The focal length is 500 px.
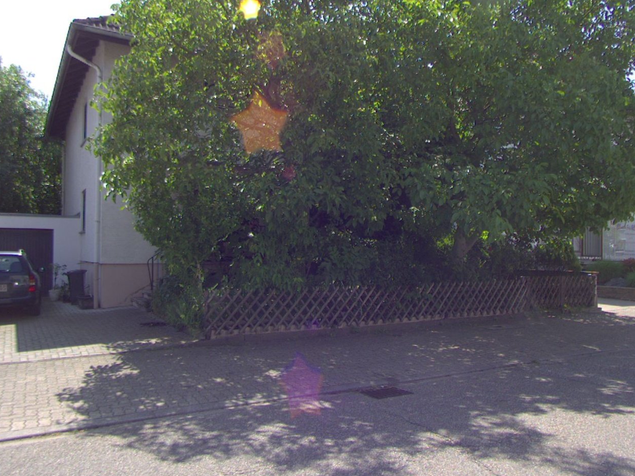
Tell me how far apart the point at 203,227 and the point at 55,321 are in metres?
3.34

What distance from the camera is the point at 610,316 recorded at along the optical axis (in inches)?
475

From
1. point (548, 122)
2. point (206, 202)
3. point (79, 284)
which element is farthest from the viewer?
point (79, 284)

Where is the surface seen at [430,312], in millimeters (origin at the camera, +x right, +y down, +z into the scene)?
(2438, 1555, 10959)

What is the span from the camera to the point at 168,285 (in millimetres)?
9958

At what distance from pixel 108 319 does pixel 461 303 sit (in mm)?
7526

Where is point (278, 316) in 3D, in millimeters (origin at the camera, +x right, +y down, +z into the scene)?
(-718, 1363, 9046)

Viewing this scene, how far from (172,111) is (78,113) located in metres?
10.5

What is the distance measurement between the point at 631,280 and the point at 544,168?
37.1 ft

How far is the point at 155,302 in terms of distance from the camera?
1027 centimetres

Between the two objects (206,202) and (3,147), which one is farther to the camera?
(3,147)

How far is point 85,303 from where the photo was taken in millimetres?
11687

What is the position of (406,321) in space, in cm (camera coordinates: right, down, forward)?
(183, 166, 1041)

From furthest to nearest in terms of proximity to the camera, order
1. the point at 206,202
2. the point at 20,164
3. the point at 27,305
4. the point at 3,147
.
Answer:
the point at 20,164, the point at 3,147, the point at 27,305, the point at 206,202

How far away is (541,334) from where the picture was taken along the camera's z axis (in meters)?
9.57

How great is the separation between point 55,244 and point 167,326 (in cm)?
940

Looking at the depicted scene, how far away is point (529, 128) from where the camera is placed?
982cm

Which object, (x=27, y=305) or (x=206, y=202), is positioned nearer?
(x=206, y=202)

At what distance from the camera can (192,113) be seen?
7.59 m

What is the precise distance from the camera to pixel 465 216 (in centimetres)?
878

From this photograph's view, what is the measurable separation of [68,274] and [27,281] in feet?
8.98

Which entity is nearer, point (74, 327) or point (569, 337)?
point (74, 327)

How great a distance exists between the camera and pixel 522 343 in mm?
8736
